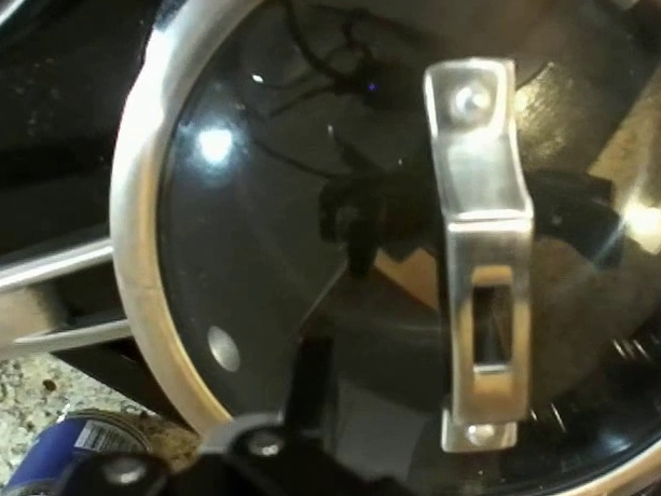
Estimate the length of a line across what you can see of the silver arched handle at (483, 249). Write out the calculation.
Real size ≈ 9.5 cm
Endpoints: (474, 58), (494, 449)
Size in the image = √((494 − 474)² + (449 − 58)²) = 392 px
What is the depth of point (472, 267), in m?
0.165
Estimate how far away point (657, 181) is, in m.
0.216
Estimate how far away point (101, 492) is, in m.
0.103
